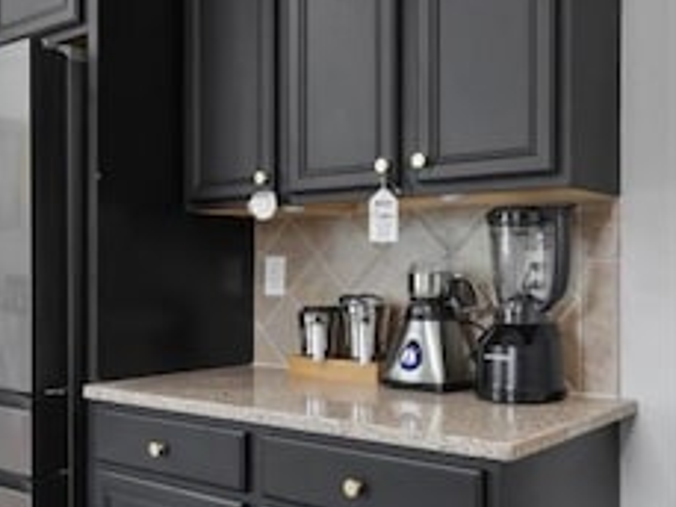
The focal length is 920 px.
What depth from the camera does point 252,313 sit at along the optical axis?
2917 millimetres

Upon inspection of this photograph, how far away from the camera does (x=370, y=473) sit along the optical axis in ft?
5.98

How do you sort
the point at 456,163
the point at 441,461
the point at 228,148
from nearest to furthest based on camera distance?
the point at 441,461
the point at 456,163
the point at 228,148

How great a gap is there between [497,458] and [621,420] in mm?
575

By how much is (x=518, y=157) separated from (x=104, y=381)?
1220mm

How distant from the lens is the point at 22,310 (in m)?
2.37

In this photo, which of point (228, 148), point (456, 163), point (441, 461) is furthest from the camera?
point (228, 148)

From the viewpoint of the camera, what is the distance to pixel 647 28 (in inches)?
84.2

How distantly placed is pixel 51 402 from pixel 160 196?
2.11 feet

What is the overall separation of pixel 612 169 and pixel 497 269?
15.3 inches

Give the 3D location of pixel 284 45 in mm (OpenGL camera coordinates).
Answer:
(-141, 540, -2409)

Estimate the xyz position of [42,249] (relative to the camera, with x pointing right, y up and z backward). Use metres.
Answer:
(-0.77, 0.01, -2.38)

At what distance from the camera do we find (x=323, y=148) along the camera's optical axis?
7.62 feet

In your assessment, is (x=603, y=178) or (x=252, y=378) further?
(x=252, y=378)

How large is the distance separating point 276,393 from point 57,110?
3.12 feet

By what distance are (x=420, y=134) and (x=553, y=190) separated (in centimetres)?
33

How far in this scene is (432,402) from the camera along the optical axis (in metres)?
2.16

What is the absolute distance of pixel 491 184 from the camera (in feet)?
6.66

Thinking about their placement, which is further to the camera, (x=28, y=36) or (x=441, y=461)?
(x=28, y=36)

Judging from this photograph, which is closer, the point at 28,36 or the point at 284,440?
the point at 284,440

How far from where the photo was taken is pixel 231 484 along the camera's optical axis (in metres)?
2.06

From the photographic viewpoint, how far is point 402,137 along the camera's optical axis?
2.18 metres

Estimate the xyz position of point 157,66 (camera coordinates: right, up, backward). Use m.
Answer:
(-0.51, 0.53, -2.59)
